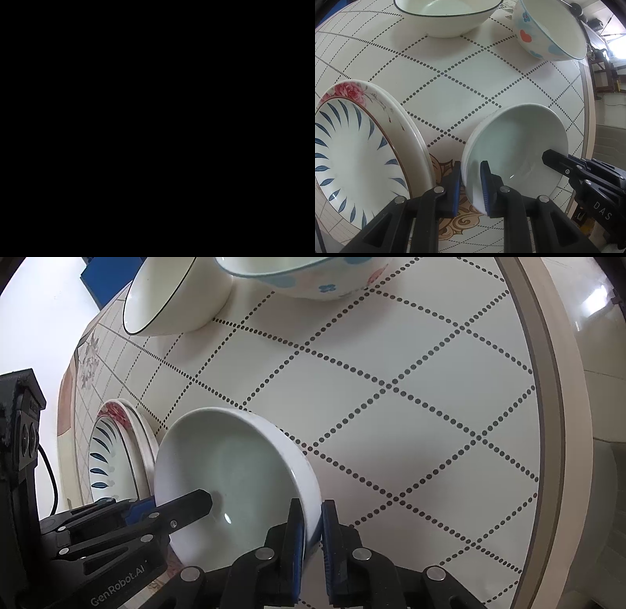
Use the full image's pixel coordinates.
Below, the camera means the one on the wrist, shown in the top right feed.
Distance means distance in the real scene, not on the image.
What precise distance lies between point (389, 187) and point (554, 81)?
0.264 metres

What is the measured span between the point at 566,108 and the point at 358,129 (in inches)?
11.33

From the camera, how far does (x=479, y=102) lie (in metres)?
0.144

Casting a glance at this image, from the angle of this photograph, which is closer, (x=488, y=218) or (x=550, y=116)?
(x=550, y=116)

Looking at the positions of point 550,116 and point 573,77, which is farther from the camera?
point 573,77

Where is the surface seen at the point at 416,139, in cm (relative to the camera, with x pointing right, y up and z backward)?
(-4.2, -1.0, -9.5)

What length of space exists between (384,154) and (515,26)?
0.206 metres

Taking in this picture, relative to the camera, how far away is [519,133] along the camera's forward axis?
0.461ft

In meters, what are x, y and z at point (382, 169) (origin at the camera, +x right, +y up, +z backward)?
(-0.093, -0.044, -0.109)

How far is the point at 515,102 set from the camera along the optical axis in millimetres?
152

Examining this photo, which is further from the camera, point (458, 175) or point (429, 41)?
point (429, 41)

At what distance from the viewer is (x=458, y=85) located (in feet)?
0.455

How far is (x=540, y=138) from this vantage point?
13.3 cm

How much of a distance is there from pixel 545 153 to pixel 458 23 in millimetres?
160

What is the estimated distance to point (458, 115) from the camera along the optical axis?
0.466 ft

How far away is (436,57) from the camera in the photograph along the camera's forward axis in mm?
131

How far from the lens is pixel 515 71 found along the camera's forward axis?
0.149 metres
